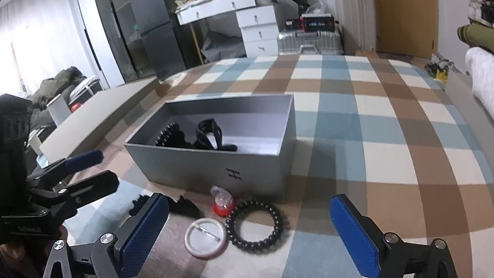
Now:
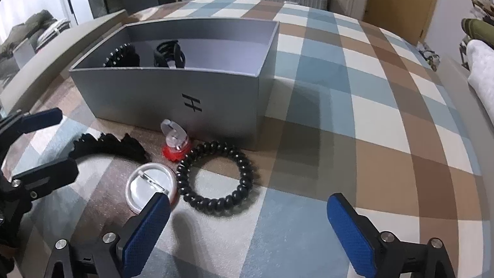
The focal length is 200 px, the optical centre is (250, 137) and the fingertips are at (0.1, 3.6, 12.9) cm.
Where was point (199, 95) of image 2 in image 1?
[238, 169]
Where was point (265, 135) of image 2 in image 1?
[291, 190]
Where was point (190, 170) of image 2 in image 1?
[236, 222]
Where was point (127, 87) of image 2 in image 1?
[179, 162]
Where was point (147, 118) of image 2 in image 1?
[197, 184]
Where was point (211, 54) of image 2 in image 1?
[242, 125]
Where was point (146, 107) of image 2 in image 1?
[197, 177]
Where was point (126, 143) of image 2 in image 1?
[182, 203]
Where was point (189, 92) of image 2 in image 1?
[231, 167]
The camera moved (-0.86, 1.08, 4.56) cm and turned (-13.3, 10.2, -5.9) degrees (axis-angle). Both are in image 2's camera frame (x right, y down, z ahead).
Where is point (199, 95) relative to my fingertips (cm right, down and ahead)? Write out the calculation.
Same point in image 1: (238, 169)
Lens distortion: small
With the camera's turn undone = (238, 169) rotated by (13.3, -10.2, 5.9) degrees = (201, 119)
Shift in y = 119 − 95 = 24 px
Pixels from centre = 119 − 137 = -18 px
Depth = (focal length × move down − pixels from centre × move ahead) / shift = (200 × 1.08 − (-18) × 4.56) / 24 = (216 − (-82.08)) / 24 = 298.08 / 24 = 12.4 cm
Right of the camera ≈ -3.3 cm
Down from the camera ≈ -2.7 cm
From the fingertips = (right, down, depth) − fingertips = (-3.3, -2.7, 12.4) − (0.1, 3.6, 12.9) = (-3.4, -6.3, -0.5) cm
Is that point where the fingertips would close? no
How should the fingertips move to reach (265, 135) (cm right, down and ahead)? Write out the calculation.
Same point in image 1: (291, 190)
Lens distortion: too large to triangulate
Depth by eye ≈ 15.7 cm
Right of the camera = (x − centre x) × depth / focal length = (265 − 250) × 15.7 / 200 = 1.2 cm
Down from the camera = (y − centre y) × depth / focal length = (135 − 137) × 15.7 / 200 = -0.2 cm
From the fingertips = (right, down, depth) − fingertips = (1.2, -0.2, 15.7) − (0.1, 3.6, 12.9) = (1.1, -3.8, 2.8) cm
Is that point where the fingertips would close? no
